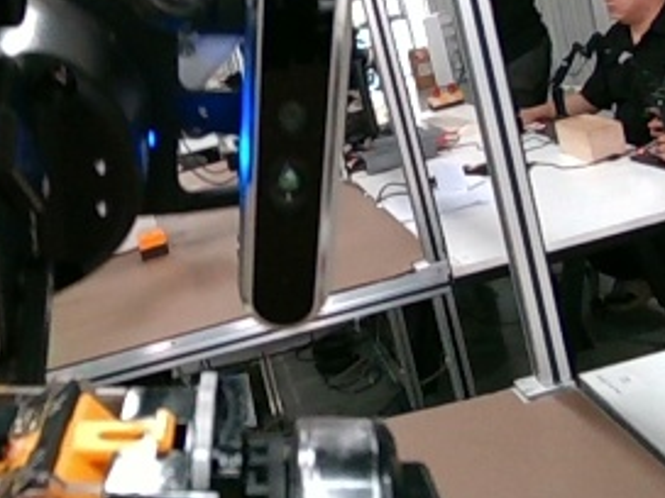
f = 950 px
Along the viewing direction, how far away is the spot at x=448, y=269?
Answer:
about 199 cm
Distance from camera: which is greater, the spot at x=77, y=472 or the spot at x=145, y=152?
Answer:
the spot at x=145, y=152
Check: the spot at x=367, y=435 nearer than 7.5 cm to camera? True or false?
Answer:
false
How far away does the spot at x=546, y=340 sit from the point where this was shot?
Answer:
about 132 cm
depth from camera for the spot at x=199, y=79
Answer:
about 26 cm
Please determine how far apart the spot at x=448, y=269 and the spot at x=145, y=152 are.
Answer:
about 175 cm
How much distance separates the camera from the spot at x=45, y=172?
Answer:
about 26 cm
Taking depth into account, what's the distance between the spot at x=77, y=472 and the spot at x=45, y=172?
Answer:
about 14 cm
